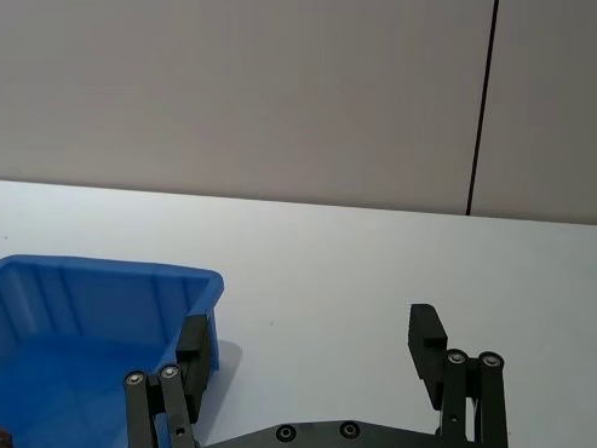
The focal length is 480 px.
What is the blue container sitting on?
A white tabletop
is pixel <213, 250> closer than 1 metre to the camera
Yes.
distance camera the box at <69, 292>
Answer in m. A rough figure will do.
0.35 metres.
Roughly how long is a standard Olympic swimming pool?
An Olympic swimming pool is 50 metres long.
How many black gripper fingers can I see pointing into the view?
Two
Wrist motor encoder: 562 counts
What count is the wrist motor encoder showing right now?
562 counts
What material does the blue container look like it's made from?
It looks like it is made of plastic.
